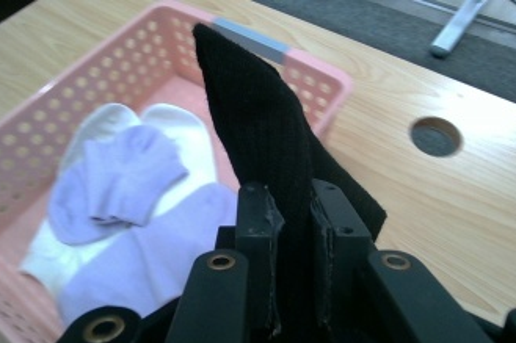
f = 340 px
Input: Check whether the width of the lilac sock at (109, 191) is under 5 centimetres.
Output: Nope
